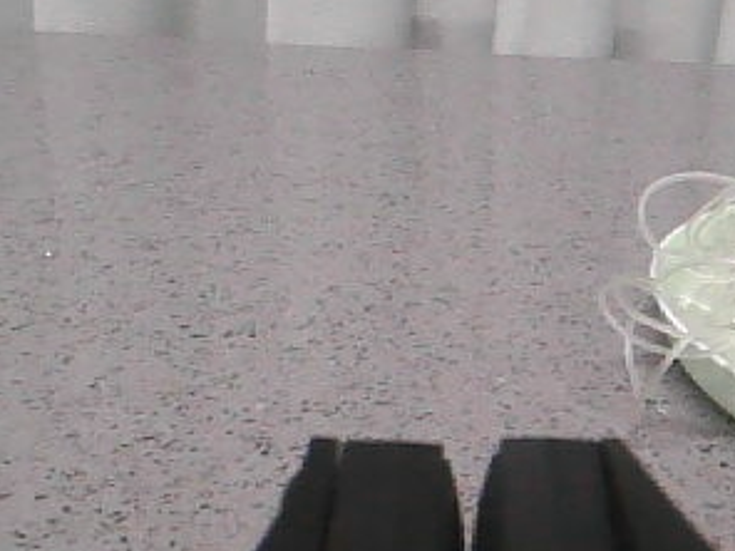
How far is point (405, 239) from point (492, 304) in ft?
0.195

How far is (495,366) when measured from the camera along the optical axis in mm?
344

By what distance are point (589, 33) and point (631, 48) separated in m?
0.046

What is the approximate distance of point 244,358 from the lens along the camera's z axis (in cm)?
34.6

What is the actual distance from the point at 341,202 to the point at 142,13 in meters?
0.311

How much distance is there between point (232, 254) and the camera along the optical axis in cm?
41.5

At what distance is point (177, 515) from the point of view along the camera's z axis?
10.93 inches

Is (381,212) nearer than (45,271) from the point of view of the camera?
No

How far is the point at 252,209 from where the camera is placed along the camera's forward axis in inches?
17.88

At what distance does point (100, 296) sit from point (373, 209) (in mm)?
115

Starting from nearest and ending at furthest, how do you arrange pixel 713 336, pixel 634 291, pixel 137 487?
pixel 137 487
pixel 713 336
pixel 634 291

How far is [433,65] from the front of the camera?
66.9cm

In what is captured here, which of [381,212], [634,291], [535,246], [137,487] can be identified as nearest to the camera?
[137,487]

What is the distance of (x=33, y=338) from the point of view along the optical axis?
1.173 feet

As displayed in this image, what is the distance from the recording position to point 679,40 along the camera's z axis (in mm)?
718

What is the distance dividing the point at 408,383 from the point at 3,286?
137 millimetres

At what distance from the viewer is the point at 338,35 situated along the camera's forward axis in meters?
0.706

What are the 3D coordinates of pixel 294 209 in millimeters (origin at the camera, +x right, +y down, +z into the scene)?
(-27, -24, 455)

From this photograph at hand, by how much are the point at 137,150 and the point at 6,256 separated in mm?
116

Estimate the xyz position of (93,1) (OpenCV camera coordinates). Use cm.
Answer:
(-15.6, -15.7, 71.1)

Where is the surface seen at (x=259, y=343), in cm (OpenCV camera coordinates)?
(-3.1, 2.0, 35.5)

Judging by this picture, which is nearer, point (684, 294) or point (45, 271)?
point (684, 294)

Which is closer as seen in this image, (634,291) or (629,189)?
(634,291)
